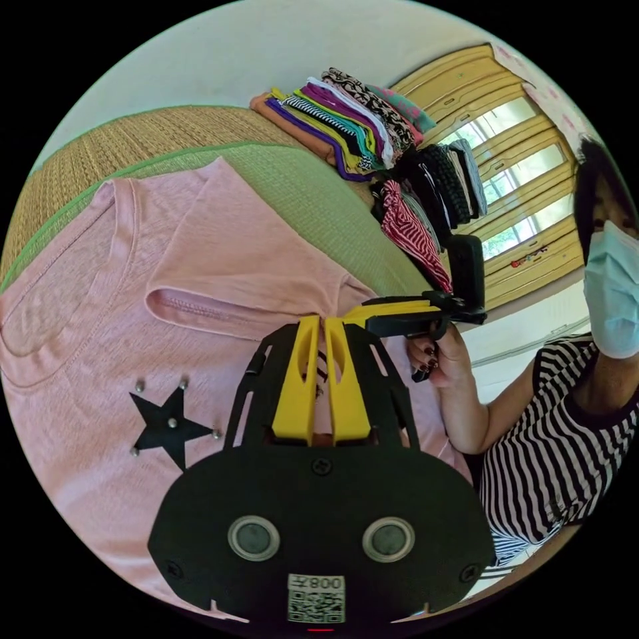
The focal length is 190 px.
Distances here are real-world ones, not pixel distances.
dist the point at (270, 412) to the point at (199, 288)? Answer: 14.8 centimetres
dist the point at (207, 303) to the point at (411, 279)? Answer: 53.6 centimetres
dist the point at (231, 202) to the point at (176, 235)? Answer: 9.4 centimetres
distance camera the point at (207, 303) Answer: 15.7 centimetres
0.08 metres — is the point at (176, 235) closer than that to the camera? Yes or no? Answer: no
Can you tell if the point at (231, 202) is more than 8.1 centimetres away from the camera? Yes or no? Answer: yes
